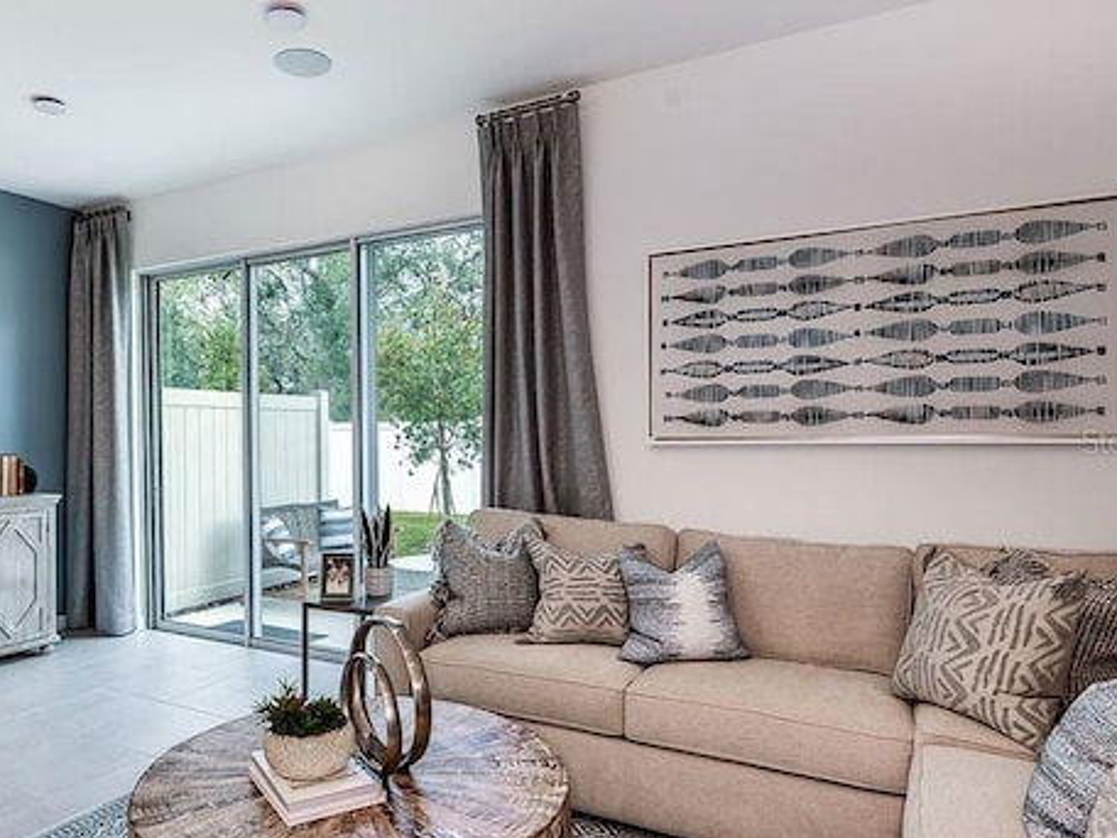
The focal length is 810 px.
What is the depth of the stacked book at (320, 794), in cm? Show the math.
Opposite edges: (254, 784), (387, 795)
Real size ≈ 27.0 cm
Size in the image = √((387 - 254)² + (795 - 784)²) = 133 px
Depth = focal length · real size / size in the image = 810 · 27.0 / 133 = 164.4 cm
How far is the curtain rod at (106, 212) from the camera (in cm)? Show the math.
Opposite edges: (74, 215), (131, 214)
Real size ≈ 36.1 cm
Size in the image = √((131 - 74)² + (215 - 214)²) = 57 px
Depth = focal length · real size / size in the image = 810 · 36.1 / 57 = 513.0 cm
